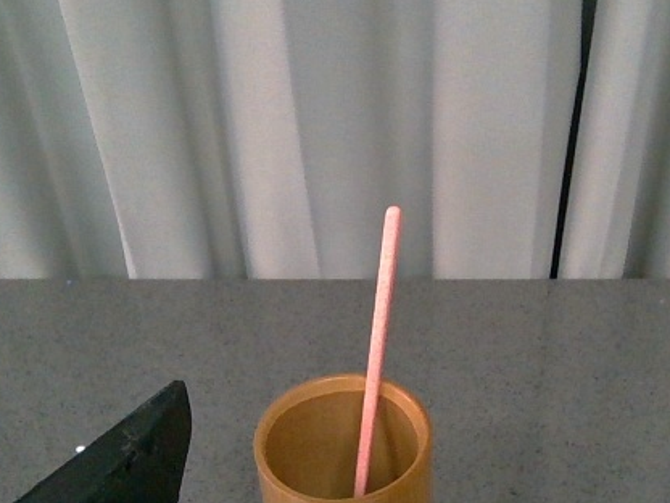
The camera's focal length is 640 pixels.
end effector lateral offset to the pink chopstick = 0.6 centimetres to the left
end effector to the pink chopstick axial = 20.0 centimetres
